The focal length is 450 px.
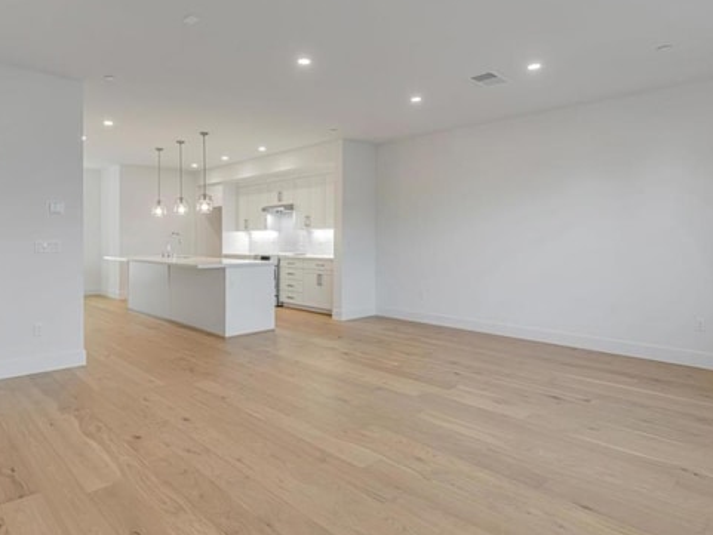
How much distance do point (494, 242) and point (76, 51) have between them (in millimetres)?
5077

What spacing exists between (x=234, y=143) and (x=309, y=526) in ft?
20.2

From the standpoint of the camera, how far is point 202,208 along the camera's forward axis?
6.15 metres

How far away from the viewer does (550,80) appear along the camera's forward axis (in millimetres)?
4593

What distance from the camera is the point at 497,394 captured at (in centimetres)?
378

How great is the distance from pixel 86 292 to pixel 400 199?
6768 millimetres

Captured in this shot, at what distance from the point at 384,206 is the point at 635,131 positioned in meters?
3.38

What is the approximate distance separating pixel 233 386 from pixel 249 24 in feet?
9.16

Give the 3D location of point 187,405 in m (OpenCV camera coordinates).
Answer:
(-1.27, 1.03, 3.27)

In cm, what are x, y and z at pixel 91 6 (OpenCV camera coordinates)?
(-173, -170, 284)

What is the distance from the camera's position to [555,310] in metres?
5.72

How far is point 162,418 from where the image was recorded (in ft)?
9.87

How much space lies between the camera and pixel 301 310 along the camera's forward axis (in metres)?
8.03

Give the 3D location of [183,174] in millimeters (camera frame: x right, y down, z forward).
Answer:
(-3732, -1999, 9455)

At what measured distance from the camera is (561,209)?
18.6ft

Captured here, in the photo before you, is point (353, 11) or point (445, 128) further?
point (445, 128)

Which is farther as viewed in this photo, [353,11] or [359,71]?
[359,71]

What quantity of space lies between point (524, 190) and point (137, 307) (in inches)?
244

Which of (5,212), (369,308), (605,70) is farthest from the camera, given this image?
(369,308)

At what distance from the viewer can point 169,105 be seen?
4.95 meters

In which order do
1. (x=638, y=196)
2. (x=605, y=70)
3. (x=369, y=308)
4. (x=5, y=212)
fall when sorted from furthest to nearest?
(x=369, y=308)
(x=638, y=196)
(x=605, y=70)
(x=5, y=212)

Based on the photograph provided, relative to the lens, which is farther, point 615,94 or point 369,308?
point 369,308

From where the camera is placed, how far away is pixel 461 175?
648 centimetres
